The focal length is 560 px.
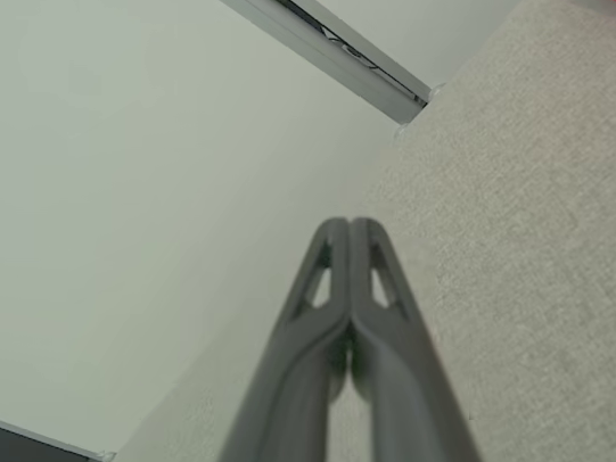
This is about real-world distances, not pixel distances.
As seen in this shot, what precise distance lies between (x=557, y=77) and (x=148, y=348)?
35.94 inches

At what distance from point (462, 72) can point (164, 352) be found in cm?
81.0

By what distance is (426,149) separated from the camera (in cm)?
37.2

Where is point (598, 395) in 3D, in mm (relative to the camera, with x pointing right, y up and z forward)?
(95, -54, 177)

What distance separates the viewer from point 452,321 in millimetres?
253

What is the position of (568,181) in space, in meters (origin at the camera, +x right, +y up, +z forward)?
(0.112, 0.021, 0.232)

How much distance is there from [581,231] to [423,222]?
0.12 meters

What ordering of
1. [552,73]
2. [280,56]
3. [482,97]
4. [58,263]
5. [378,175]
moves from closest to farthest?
[552,73] < [482,97] < [378,175] < [280,56] < [58,263]

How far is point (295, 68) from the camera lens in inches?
27.47

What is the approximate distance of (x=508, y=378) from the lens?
0.691 ft

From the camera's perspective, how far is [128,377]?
1092 millimetres

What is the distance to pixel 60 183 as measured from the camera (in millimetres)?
822

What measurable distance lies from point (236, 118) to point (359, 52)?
7.23 inches

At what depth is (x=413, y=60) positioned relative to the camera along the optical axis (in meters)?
0.69

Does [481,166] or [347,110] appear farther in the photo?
[347,110]

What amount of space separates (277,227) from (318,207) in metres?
0.07

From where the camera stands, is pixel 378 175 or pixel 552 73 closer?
pixel 552 73

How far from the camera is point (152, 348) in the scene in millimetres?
1039

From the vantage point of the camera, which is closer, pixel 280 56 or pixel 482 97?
pixel 482 97

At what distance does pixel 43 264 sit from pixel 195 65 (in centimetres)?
43.7

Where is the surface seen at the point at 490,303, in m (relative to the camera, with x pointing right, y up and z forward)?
(0.079, -0.031, 0.237)

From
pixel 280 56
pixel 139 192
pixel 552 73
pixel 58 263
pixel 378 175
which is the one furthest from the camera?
pixel 58 263

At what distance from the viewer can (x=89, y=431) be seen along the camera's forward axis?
3.960 feet
